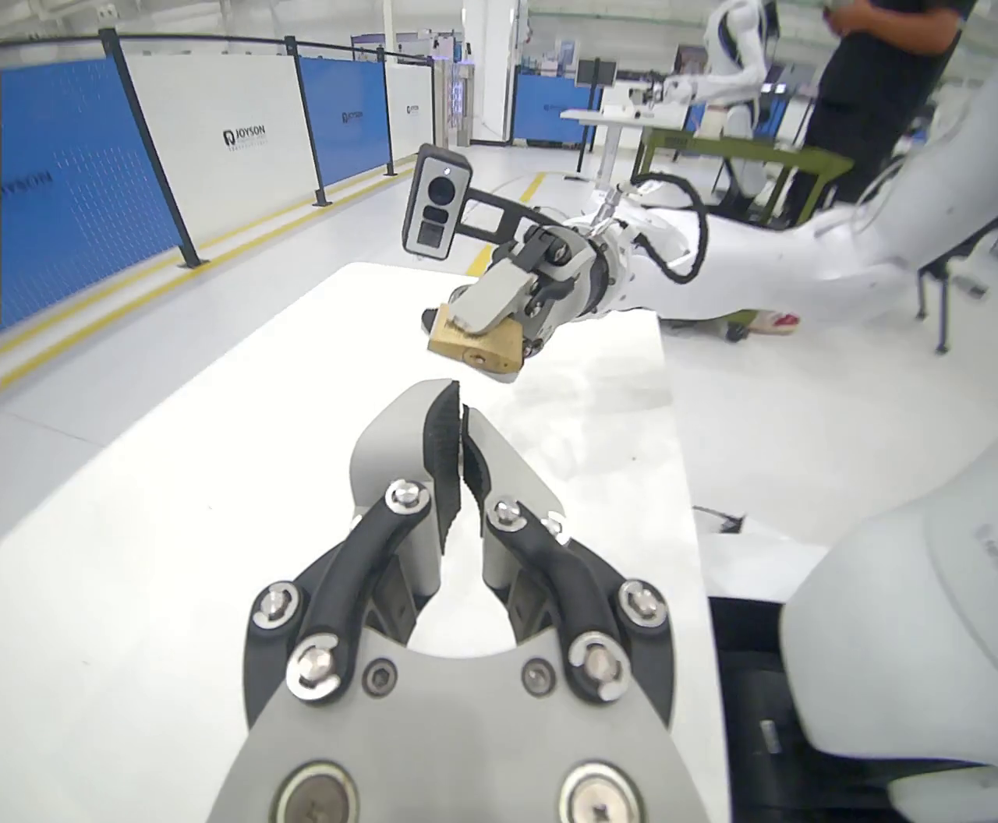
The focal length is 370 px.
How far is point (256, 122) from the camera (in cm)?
236.5
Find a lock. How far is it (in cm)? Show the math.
Location: (490, 351)
Edges: (432, 330), (523, 352)
Size in pixels = sqrt((523 - 432)^2 + (352 - 330)^2) = 94 px
Physical size ≈ 4.5 cm
Distance = focal length * physical size / size in pixels = 370 * 4.5 / 94 = 17.7 cm
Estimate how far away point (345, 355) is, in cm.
51.2
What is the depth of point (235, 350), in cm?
51.2
